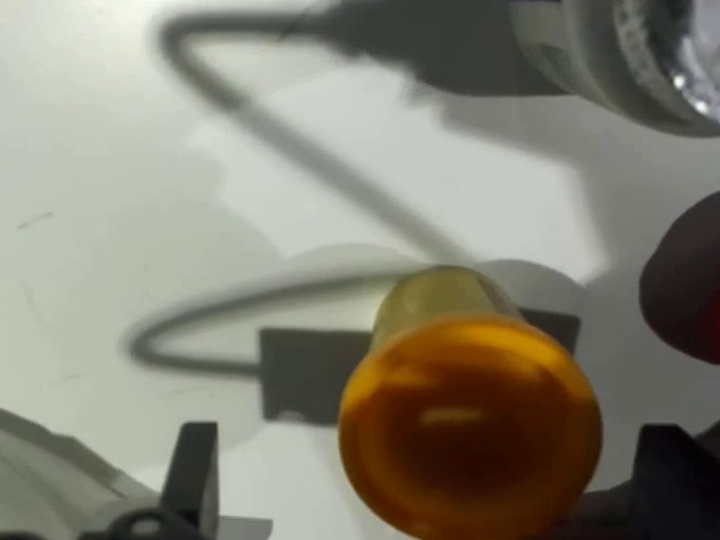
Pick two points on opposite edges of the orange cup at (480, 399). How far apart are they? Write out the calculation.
Physical size ~ 5.1 cm
Opposite edges: (373, 513), (543, 333)
Size in pixels = sqrt((543 - 373)**2 + (513 - 333)**2) = 248 px
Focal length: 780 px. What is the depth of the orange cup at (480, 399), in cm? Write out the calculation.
Distance = focal length * physical size / size in pixels = 780 * 5.1 / 248 = 16.0 cm
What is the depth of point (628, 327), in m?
0.20
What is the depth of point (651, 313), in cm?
19.6
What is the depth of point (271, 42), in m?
0.18
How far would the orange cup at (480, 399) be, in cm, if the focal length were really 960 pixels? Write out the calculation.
Distance = focal length * physical size / size in pixels = 960 * 5.1 / 248 = 19.7 cm
